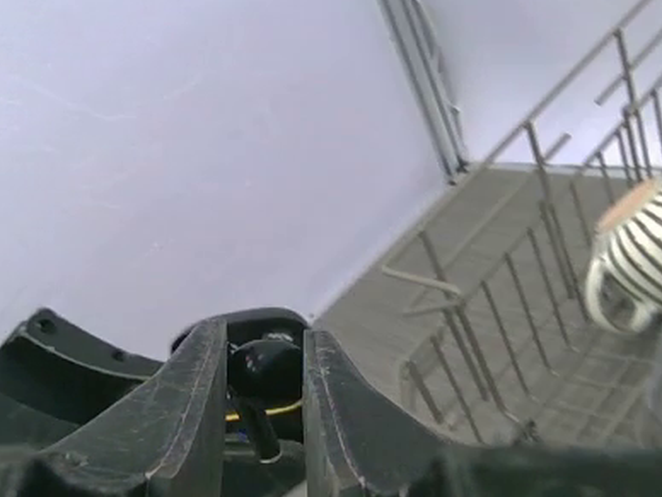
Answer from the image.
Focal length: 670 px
Prompt: the camera and point [354, 222] more than 70 cm apart? Answer yes or no.
Response: yes

Prompt: I want to know how far the case at [260, 320] is from the camera. Use a full sentence.
Response: The estimated depth of the case at [260, 320] from the camera is 15.5 cm.

Prompt: Is distance camera to point [512, 79] smaller than 39 cm? Answer yes or no.
Response: no

Prompt: Estimate the camera's range to point [125, 103]. Use a full sentence.
Response: Point [125, 103] sits 67.6 cm from the camera.

Prompt: Estimate how far the case at [260, 320] lies from point [9, 176] in the physical scene. Use a full sentence.
Response: The distance from point [9, 176] to the case at [260, 320] is 55.0 cm.

Prompt: How much more distant from the viewpoint is point [401, 164] than point [197, 265]? Use a full sentence.
Response: Seen from the camera, point [401, 164] lies further off than point [197, 265] by about 17.7 cm.

Prompt: dist point [207, 294] to point [197, 265]? Use a full sentence.
Response: distance from point [207, 294] to point [197, 265] is roughly 3.8 cm

Prompt: Work out how far point [9, 176] is from the camera's viewpoint. Use a full sentence.
Response: Point [9, 176] has a depth from the camera of 61.4 cm.

